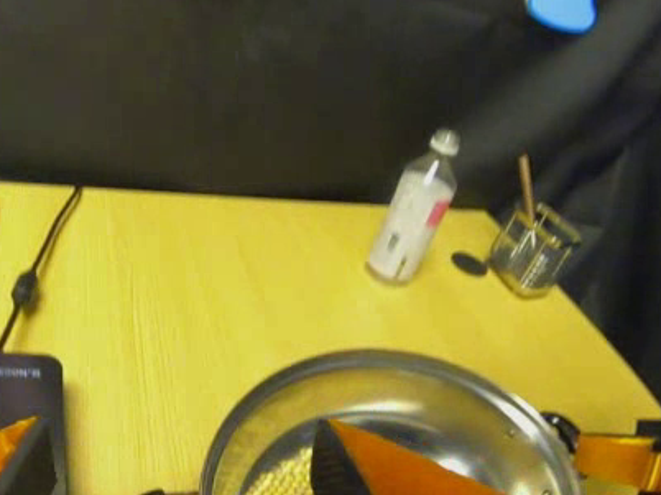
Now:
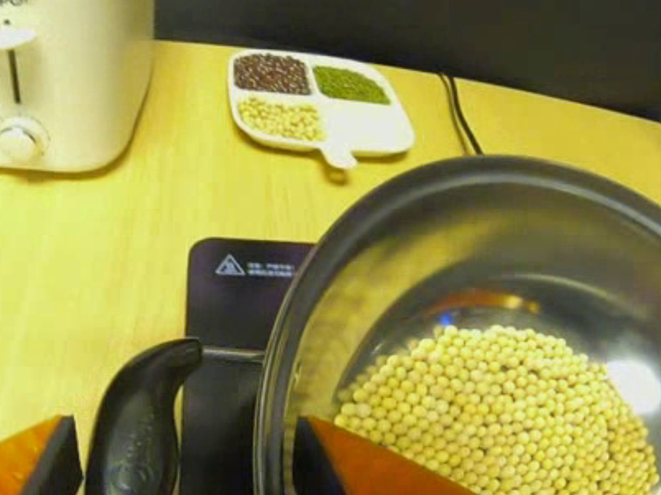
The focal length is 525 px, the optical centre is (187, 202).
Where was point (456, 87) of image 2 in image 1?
[79, 198]
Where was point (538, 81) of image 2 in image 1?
[193, 179]
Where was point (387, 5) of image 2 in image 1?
[9, 126]
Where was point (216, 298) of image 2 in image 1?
out of view
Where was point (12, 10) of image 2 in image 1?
out of view
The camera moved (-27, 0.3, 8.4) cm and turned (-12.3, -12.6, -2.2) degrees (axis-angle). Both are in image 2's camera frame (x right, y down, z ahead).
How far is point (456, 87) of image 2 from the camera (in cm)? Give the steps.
Match in image 1: (79, 198)
Lens distortion: too large to triangulate
Estimated depth ~ 49.2 cm
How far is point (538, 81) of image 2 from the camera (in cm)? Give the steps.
Match in image 1: (193, 179)
Lens distortion: too large to triangulate
Estimated depth ~ 50.6 cm
